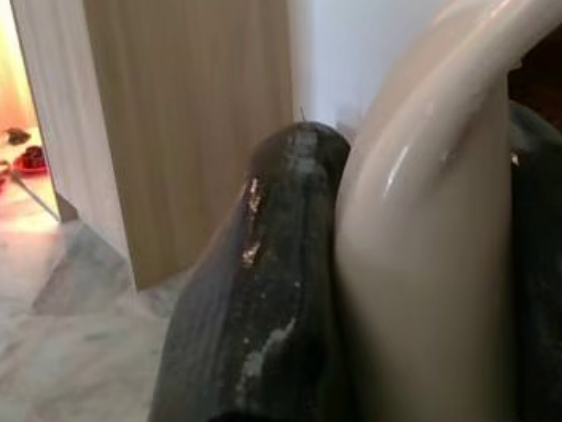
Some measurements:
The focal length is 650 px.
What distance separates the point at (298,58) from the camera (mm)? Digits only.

1351

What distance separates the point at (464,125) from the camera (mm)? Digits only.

60

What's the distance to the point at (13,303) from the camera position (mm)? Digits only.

1373

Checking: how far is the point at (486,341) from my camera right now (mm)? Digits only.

65

